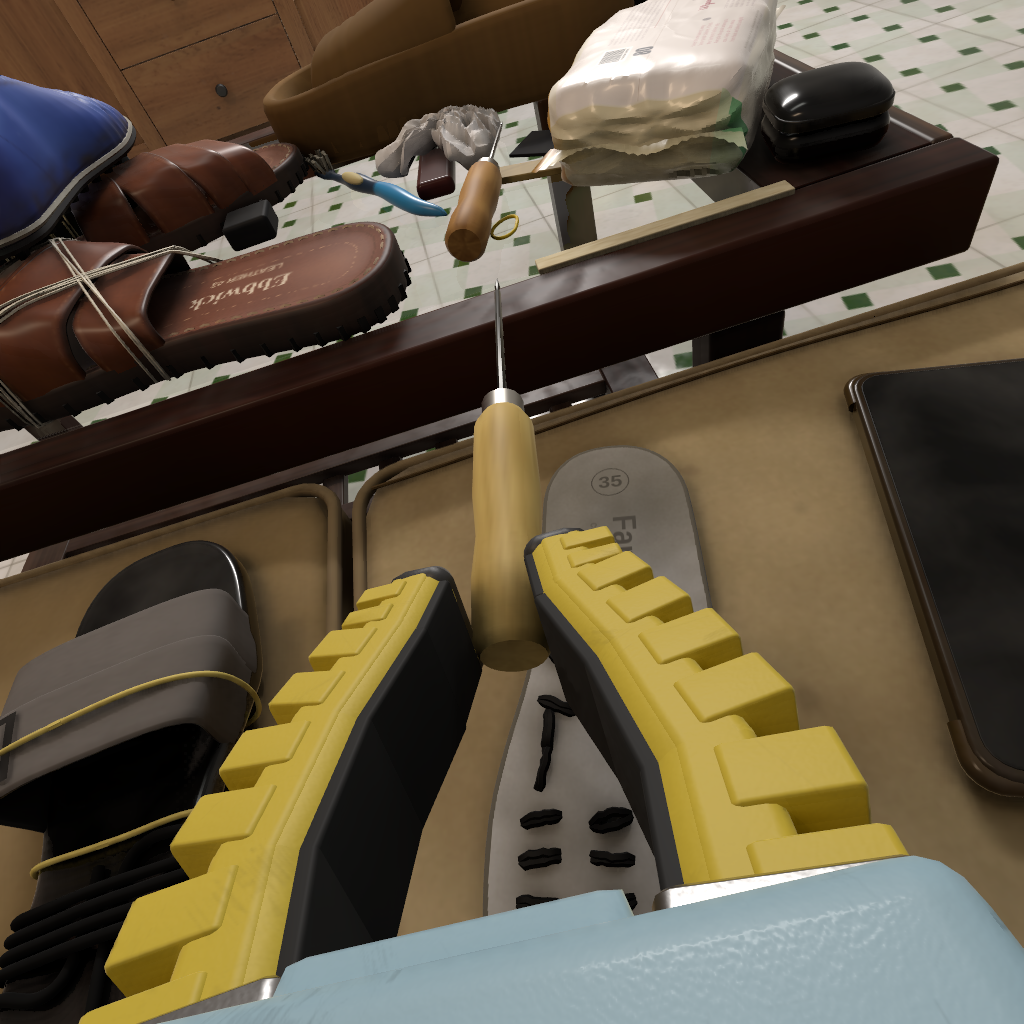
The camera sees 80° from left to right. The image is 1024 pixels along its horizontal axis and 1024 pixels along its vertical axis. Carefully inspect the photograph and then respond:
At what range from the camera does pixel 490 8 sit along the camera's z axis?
1.529 feet

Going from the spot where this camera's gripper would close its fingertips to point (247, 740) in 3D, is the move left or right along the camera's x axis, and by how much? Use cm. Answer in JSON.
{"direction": "left", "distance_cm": 3.9}

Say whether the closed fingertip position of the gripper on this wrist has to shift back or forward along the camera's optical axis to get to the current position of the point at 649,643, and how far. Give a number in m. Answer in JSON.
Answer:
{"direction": "back", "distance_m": 0.050}

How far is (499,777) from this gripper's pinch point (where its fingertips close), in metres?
0.074

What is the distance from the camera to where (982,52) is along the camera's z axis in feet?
4.050

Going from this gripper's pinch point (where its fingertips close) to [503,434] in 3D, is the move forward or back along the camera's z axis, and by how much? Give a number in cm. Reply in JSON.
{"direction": "forward", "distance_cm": 3.6}

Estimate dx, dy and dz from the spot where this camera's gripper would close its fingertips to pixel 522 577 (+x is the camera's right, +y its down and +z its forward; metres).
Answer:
(0.005, -0.008, 0.004)

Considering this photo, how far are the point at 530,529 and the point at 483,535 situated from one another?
0.012 m

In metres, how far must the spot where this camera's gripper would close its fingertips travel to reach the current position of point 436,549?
0.122

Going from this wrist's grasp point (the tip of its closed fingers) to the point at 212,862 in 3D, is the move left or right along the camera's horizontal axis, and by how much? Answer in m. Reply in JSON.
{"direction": "left", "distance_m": 0.035}

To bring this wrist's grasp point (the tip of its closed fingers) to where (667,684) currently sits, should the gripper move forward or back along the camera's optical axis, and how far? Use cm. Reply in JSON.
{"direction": "back", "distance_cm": 5.8}

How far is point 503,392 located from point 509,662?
8.8 centimetres

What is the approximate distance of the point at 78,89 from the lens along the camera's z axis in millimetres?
1804

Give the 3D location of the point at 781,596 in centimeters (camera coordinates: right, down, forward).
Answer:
(9.1, 2.9, 20.6)

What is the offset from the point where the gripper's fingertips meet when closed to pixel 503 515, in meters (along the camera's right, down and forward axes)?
(0.000, -0.022, 0.018)

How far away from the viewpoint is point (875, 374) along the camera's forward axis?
245 mm

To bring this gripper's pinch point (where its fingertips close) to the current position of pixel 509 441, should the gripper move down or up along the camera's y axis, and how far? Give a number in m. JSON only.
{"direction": "up", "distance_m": 0.043}

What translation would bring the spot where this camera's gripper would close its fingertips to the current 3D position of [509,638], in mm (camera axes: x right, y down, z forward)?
(2, 5, -4)

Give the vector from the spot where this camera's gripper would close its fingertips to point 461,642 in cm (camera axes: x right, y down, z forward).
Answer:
(-0.8, 0.5, -0.6)
